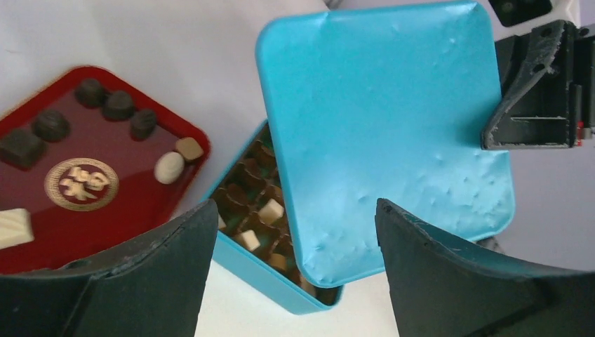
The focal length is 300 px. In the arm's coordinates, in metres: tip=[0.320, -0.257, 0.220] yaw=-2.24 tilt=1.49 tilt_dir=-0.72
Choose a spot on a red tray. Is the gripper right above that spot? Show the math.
Red tray: pixel (75, 233)
Spot straight below the gripper: (179, 288)
Error right in the picture ≈ -0.100 m
Error up in the picture ≈ 0.033 m
Picture right, in the arm's axes = (cos(yaw), sin(yaw)) = (cos(-2.24), sin(-2.24)) = (-0.620, -0.784)
Picture up, in the arm's axes = (-sin(yaw), cos(yaw)) = (0.784, -0.620)
Move = error right × picture right + error up × picture up = -0.100 × (-0.620, -0.784) + 0.033 × (0.784, -0.620) = (0.088, 0.058) m
Goal = tip + move = (0.320, -0.257) + (0.088, 0.058) = (0.408, -0.199) m
Distance to move = √(0.088² + 0.058²) = 0.105 m
Lined up (within 0.02 m)? 0.105 ≥ 0.02, so no
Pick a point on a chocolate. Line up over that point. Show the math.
Chocolate: pixel (50, 126)
Spot straight below the gripper: (179, 288)
Error right in the picture ≈ -0.152 m
Error up in the picture ≈ 0.122 m
Picture right, in the arm's axes = (cos(yaw), sin(yaw)) = (cos(-2.24), sin(-2.24)) = (-0.620, -0.784)
Picture up, in the arm's axes = (-sin(yaw), cos(yaw)) = (0.784, -0.620)
Move = error right × picture right + error up × picture up = -0.152 × (-0.620, -0.784) + 0.122 × (0.784, -0.620) = (0.190, 0.044) m
Goal = tip + move = (0.320, -0.257) + (0.190, 0.044) = (0.510, -0.213) m
Distance to move = √(0.190² + 0.044²) = 0.195 m
Lined up before moving (within 0.02 m)? 0.195 ≥ 0.02, so no
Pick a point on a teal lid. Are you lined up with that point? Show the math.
Teal lid: pixel (381, 81)
Spot straight below the gripper: (179, 288)
Error right in the picture ≈ 0.051 m
Error up in the picture ≈ 0.098 m
Picture right, in the arm's axes = (cos(yaw), sin(yaw)) = (cos(-2.24), sin(-2.24)) = (-0.620, -0.784)
Picture up, in the arm's axes = (-sin(yaw), cos(yaw)) = (0.784, -0.620)
Move = error right × picture right + error up × picture up = 0.051 × (-0.620, -0.784) + 0.098 × (0.784, -0.620) = (0.045, -0.101) m
Goal = tip + move = (0.320, -0.257) + (0.045, -0.101) = (0.365, -0.358) m
Distance to move = √(0.045² + (-0.101)²) = 0.111 m
Lined up (within 0.02 m)? 0.111 ≥ 0.02, so no
